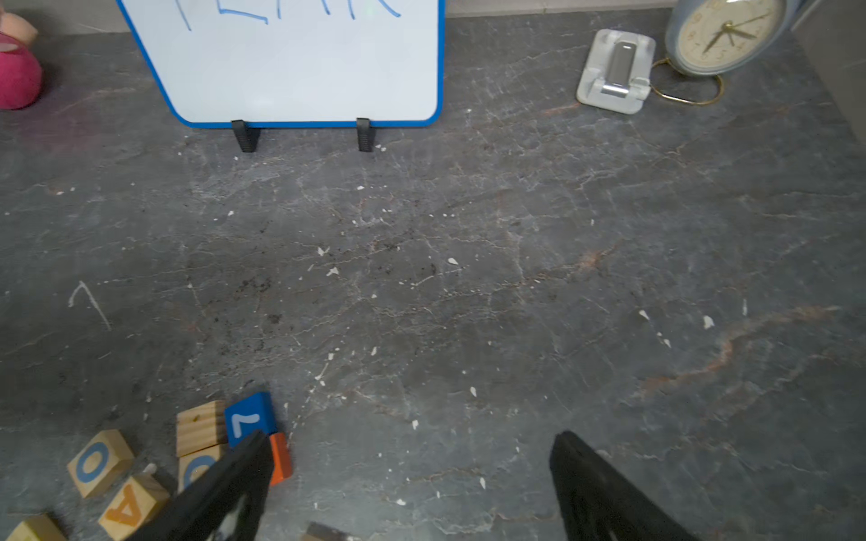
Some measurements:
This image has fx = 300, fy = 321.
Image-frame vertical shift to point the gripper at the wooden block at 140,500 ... down
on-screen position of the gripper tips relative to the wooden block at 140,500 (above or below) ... above
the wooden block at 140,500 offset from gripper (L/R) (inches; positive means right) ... -7.7
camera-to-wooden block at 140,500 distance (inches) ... 8.4
